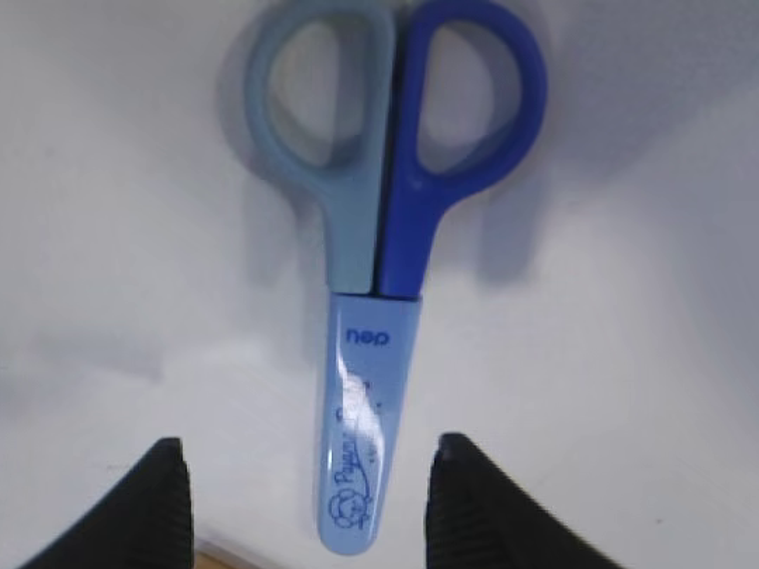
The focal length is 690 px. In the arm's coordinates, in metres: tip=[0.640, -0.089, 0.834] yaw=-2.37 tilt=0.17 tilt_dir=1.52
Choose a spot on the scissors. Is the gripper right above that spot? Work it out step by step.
Scissors: pixel (383, 203)
Going straight down, the gripper lands at: (318, 365)
Error right in the picture ~ 0.012 m
Error up in the picture ~ 0.035 m
Picture right, in the arm's axes = (cos(yaw), sin(yaw)) = (cos(-2.37), sin(-2.37)) = (-0.717, -0.697)
Picture up, in the arm's axes = (-sin(yaw), cos(yaw)) = (0.697, -0.717)
Move = error right * picture right + error up * picture up = 0.012 * (-0.717, -0.697) + 0.035 * (0.697, -0.717) = (0.016, -0.033) m
New position = tip + move = (0.640, -0.089) + (0.016, -0.033) = (0.656, -0.122) m
Distance to move = sqrt(0.016**2 + (-0.033)**2) = 0.037 m
Lined up (within 0.02 m)? 0.037 >= 0.02, so no
